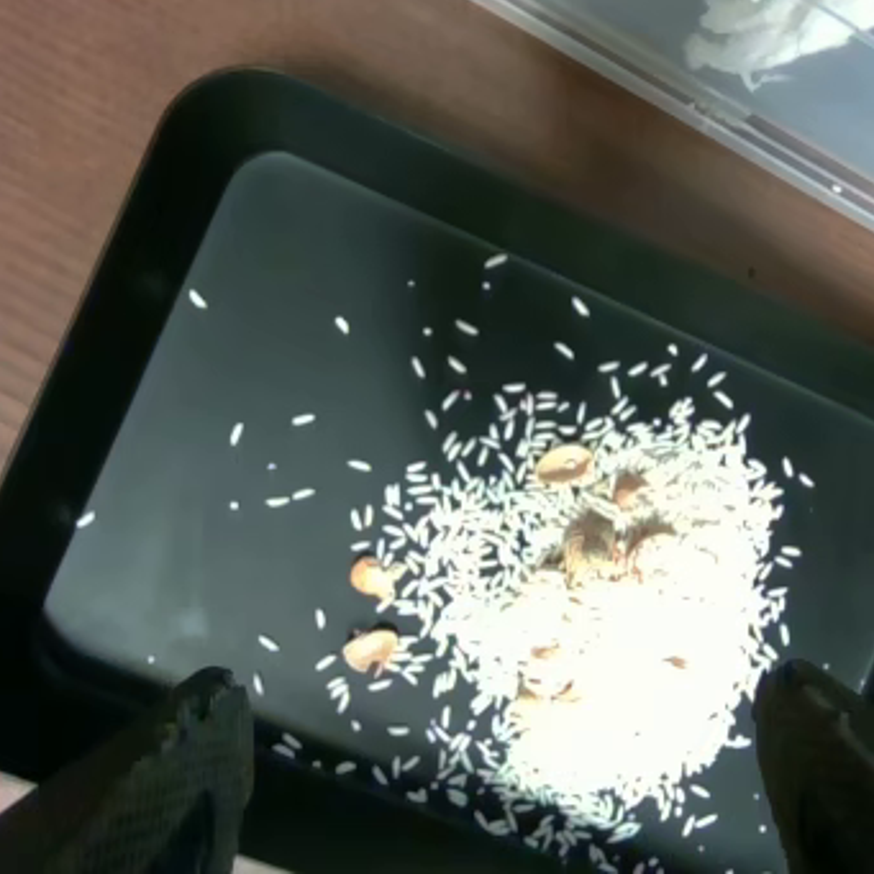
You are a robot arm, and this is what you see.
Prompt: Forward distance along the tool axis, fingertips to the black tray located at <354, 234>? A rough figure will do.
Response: About 0.17 metres.

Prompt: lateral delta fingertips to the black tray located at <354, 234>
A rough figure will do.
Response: 0.04 metres left.

